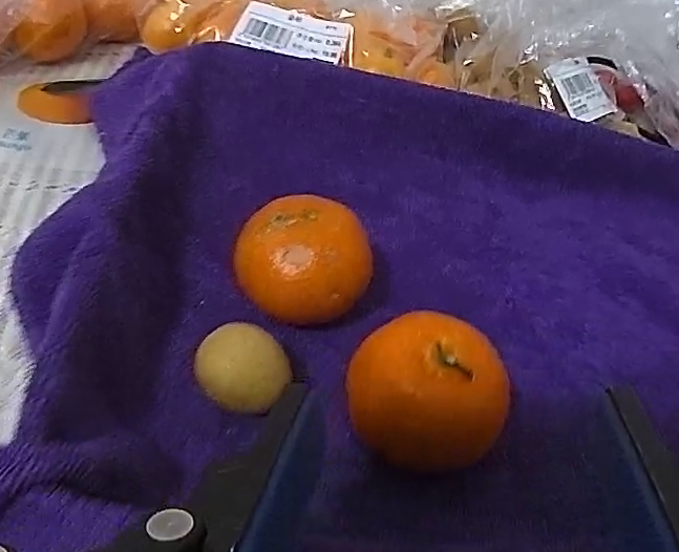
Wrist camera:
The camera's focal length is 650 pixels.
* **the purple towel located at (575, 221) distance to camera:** 27.7 cm
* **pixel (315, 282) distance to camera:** 18.6 cm
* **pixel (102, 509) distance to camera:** 11.4 cm
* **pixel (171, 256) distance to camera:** 20.3 cm
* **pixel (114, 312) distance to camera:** 16.3 cm
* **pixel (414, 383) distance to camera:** 15.4 cm
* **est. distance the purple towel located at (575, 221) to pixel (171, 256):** 17.7 cm
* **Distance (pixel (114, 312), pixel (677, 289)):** 22.3 cm
